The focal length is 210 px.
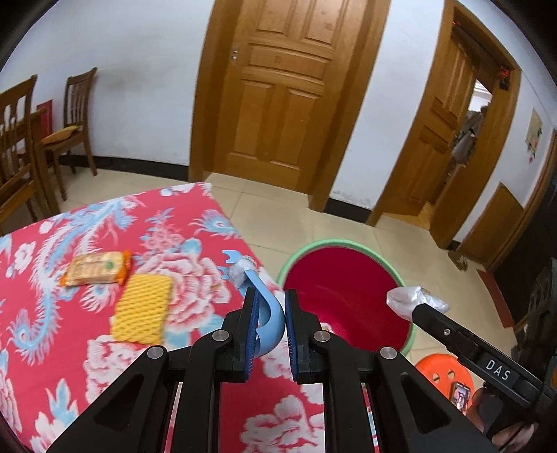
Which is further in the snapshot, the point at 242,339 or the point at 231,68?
the point at 231,68

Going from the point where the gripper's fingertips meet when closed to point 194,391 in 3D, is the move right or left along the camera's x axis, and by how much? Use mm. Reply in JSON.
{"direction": "left", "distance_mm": 23}

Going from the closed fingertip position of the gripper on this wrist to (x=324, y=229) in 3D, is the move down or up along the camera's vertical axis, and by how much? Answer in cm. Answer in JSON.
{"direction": "up", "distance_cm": 9.5}

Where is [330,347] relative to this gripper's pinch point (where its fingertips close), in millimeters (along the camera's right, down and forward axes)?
(21, 6, -59)

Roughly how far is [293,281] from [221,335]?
1.004 ft

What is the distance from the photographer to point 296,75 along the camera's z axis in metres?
1.089

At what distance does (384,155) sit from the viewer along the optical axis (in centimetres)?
117.0

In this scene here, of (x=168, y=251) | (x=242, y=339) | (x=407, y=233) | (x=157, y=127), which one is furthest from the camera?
(x=407, y=233)

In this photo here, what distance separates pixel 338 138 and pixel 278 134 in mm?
442

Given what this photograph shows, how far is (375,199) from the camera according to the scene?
4.555ft

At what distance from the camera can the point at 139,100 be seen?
1037 mm

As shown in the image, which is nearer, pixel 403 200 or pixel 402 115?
pixel 402 115

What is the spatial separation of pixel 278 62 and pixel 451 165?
213.8 centimetres

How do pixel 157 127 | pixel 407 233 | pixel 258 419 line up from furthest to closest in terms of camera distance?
pixel 407 233 → pixel 157 127 → pixel 258 419

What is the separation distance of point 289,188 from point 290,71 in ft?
2.906

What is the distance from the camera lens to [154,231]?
28.8cm

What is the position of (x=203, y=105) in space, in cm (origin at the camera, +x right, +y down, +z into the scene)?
(-43.0, -81.0, 107.8)

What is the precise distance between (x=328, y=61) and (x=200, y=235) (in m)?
1.399

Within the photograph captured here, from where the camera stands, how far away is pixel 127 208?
0.311m

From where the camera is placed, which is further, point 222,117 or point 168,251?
point 222,117

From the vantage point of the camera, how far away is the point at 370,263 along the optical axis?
1.259ft

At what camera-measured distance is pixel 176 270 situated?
24.9cm

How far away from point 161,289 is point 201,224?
0.464 feet

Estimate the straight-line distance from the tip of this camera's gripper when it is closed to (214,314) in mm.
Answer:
118

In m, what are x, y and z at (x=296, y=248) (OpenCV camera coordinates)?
(0.121, 0.055, 1.163)

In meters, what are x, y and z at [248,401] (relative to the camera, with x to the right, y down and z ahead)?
(-0.023, 0.150, 0.156)

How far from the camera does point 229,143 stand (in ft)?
4.739
